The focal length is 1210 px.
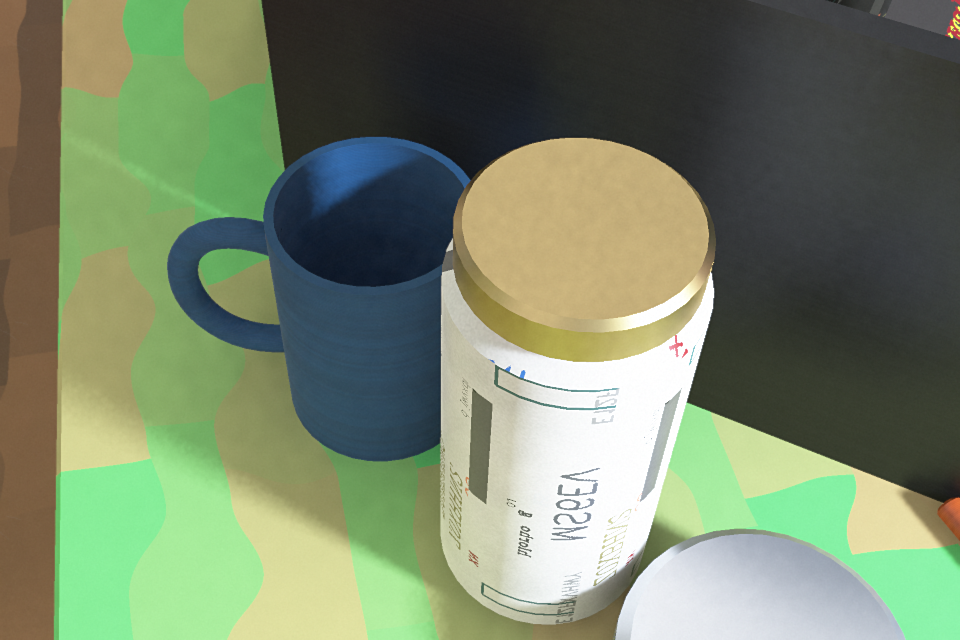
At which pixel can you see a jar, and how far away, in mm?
[565, 369], 275 mm

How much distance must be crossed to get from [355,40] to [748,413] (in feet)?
0.606

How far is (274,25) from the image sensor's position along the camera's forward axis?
1.273 feet

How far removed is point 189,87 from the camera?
0.532m

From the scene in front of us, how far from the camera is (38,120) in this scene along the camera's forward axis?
1545mm

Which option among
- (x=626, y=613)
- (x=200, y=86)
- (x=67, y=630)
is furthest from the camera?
(x=200, y=86)

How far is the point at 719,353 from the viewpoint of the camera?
1.335 ft

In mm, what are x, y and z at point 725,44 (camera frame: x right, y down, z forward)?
(64, -72, 317)

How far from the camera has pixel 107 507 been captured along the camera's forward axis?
15.81 inches

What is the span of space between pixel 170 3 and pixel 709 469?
337mm

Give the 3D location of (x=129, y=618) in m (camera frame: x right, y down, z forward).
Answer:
(-0.109, 0.093, 0.378)

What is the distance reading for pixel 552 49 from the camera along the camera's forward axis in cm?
34.4

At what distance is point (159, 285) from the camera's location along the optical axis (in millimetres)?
461

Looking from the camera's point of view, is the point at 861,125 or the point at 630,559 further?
the point at 630,559

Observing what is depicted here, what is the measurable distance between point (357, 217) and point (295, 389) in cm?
6.2

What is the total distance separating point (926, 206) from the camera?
326 millimetres

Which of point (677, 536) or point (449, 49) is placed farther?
point (677, 536)

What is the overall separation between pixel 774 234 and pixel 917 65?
7.4cm
